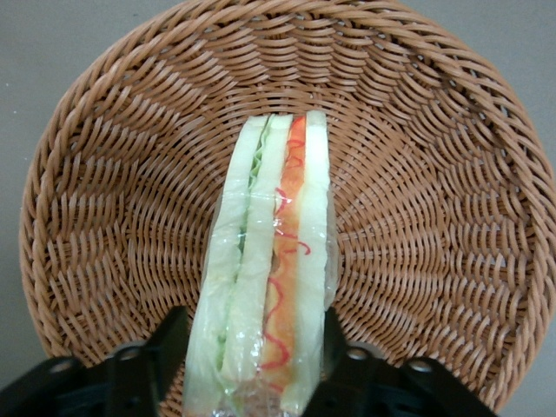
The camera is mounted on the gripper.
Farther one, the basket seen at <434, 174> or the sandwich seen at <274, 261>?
basket
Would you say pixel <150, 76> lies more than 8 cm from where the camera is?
Yes
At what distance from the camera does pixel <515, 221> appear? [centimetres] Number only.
18.1
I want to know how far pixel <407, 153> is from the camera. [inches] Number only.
8.2
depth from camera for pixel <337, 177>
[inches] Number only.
8.3
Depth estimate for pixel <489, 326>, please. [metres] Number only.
0.198
